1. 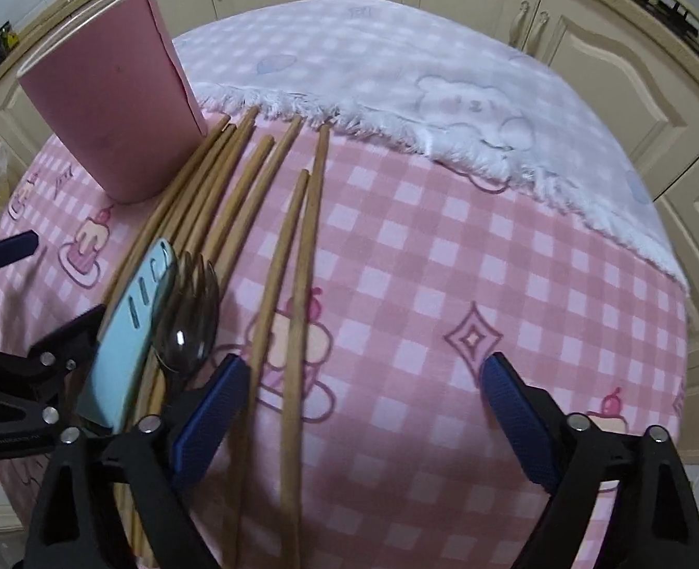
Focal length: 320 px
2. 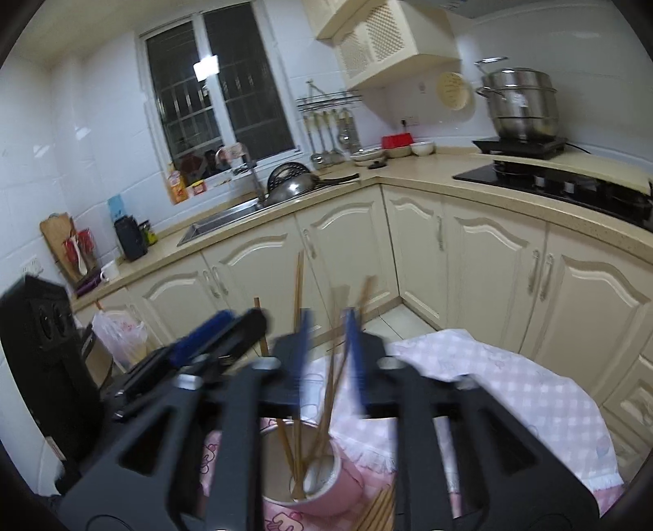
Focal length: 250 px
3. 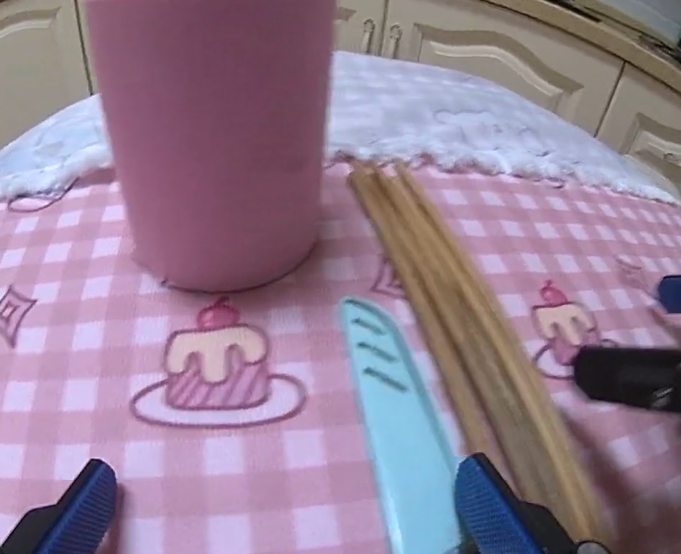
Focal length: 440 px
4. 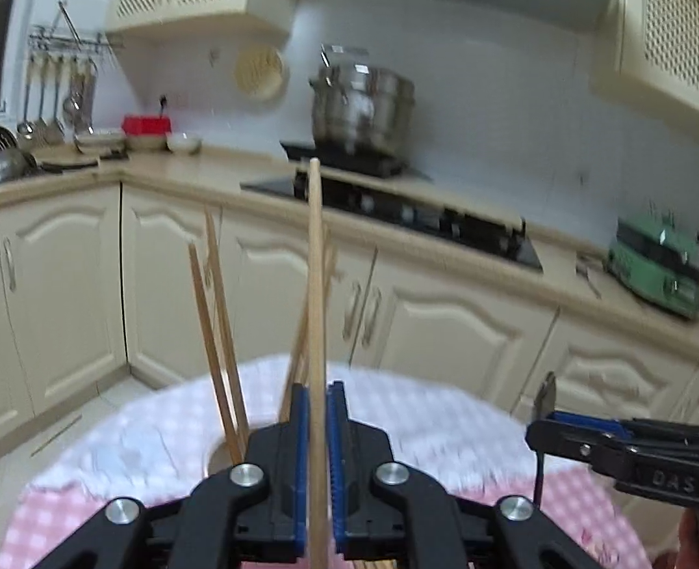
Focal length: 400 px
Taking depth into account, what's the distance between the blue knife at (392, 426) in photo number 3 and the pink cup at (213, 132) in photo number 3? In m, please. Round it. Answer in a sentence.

The actual distance between the blue knife at (392, 426) in photo number 3 and the pink cup at (213, 132) in photo number 3 is close to 0.10 m.

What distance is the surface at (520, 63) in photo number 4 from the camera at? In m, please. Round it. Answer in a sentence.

The surface at (520, 63) in photo number 4 sits 1.09 m from the camera.

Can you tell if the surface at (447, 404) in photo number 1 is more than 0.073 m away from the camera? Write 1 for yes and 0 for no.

1

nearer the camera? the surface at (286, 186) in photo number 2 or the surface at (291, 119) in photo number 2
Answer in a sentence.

Of the surface at (286, 186) in photo number 2 and the surface at (291, 119) in photo number 2, nearest the camera position is the surface at (286, 186) in photo number 2.

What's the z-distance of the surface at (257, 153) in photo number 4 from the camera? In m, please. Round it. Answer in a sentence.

In camera coordinates, the surface at (257, 153) in photo number 4 has a depth of 1.51 m.

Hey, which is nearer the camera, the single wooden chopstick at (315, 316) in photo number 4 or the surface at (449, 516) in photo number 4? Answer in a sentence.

Out of the single wooden chopstick at (315, 316) in photo number 4 and the surface at (449, 516) in photo number 4, closest to the camera is the surface at (449, 516) in photo number 4.

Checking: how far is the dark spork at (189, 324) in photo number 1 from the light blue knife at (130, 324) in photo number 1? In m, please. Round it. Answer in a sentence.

The vector from the dark spork at (189, 324) in photo number 1 to the light blue knife at (130, 324) in photo number 1 has a length of 0.04 m.

